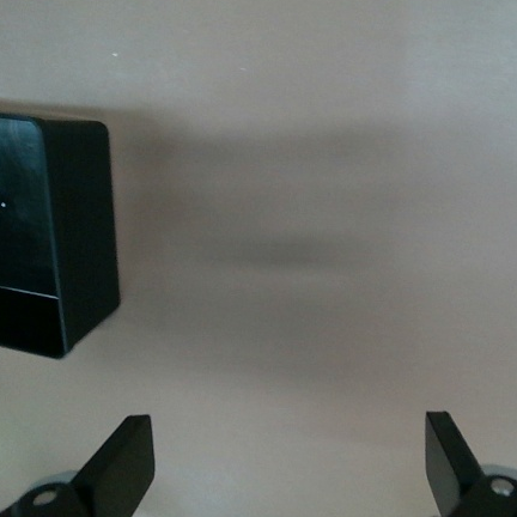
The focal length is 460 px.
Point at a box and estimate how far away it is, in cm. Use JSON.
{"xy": [25, 259], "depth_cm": 54.2}
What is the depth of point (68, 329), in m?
0.465
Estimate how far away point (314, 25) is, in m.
0.412
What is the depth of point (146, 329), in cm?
56.6
